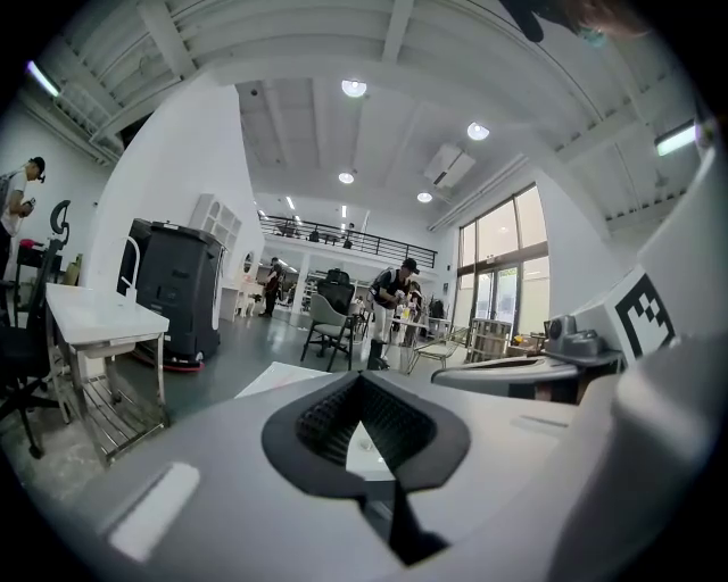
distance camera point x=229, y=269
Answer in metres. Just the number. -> 2.72
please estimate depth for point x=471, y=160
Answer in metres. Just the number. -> 3.44
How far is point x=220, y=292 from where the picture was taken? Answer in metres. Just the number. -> 1.28
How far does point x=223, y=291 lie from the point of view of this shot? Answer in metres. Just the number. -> 2.47
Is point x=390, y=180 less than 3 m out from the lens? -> Nope.
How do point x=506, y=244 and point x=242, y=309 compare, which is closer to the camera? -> point x=242, y=309
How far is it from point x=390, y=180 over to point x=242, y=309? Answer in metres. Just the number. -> 6.33
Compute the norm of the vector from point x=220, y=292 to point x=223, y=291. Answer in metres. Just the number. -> 1.57
